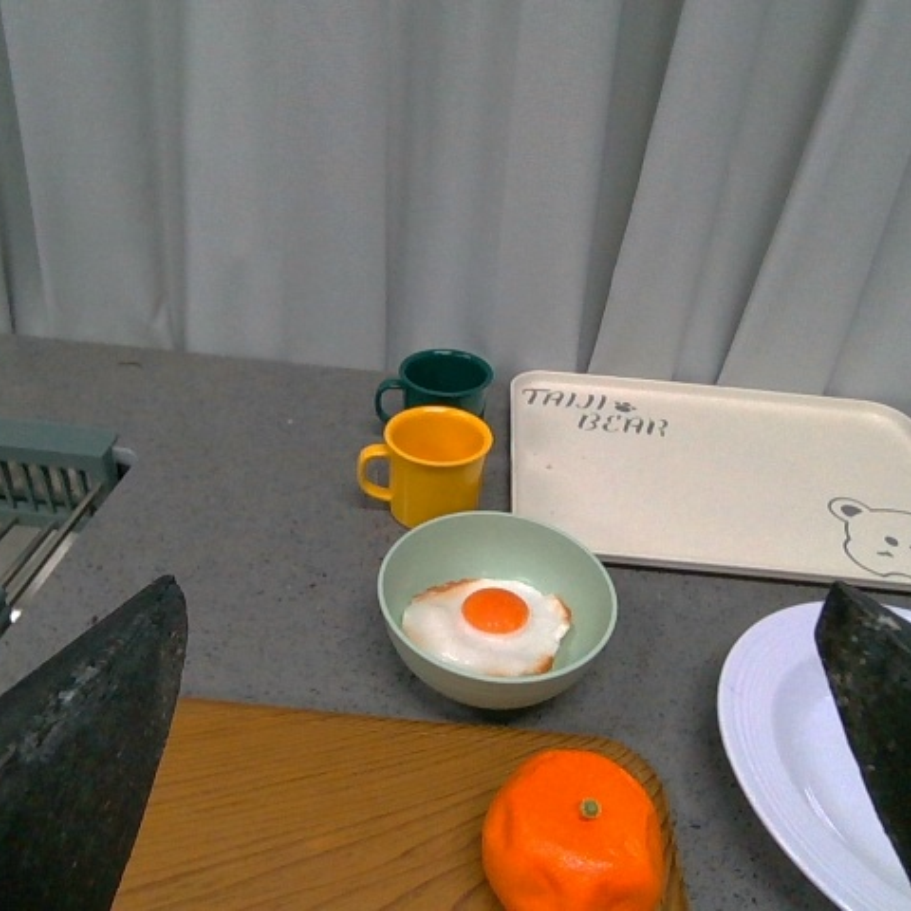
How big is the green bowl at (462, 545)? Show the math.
True size: about 12.9 cm
Edge pixels: (382, 610), (615, 610)
Size in pixels = 615 - 382 = 233 px
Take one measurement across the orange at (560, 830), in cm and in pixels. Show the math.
True size: about 7.2 cm
Edge pixels: (483, 830), (659, 830)
Size in pixels = 659 - 483 = 176 px
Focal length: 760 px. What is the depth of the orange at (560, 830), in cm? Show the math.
Distance = focal length * true size / size in pixels = 760 * 7.2 / 176 = 31.1 cm
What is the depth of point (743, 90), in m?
0.591
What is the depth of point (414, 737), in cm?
39.2
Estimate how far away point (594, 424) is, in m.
0.694
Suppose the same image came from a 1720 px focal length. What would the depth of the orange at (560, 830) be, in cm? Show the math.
Distance = focal length * true size / size in pixels = 1720 * 7.2 / 176 = 70.4 cm
